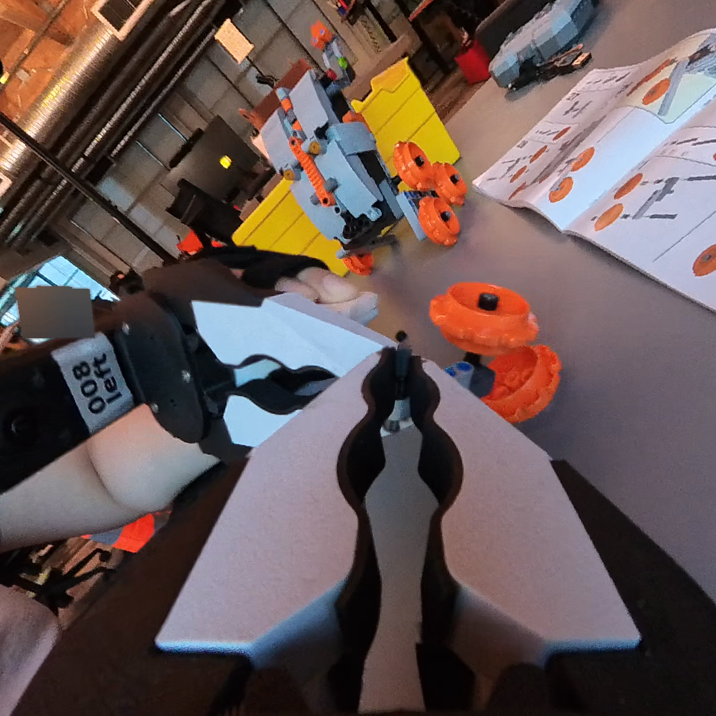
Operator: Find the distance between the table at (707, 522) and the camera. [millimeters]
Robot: 118mm from the camera.
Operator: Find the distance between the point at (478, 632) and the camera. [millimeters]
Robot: 64mm from the camera.
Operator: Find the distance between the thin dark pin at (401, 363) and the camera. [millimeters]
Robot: 141mm from the camera.
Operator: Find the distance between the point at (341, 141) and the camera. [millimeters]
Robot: 388mm from the camera.
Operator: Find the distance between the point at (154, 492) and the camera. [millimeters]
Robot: 422mm from the camera.
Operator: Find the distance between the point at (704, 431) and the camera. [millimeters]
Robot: 135mm from the camera.
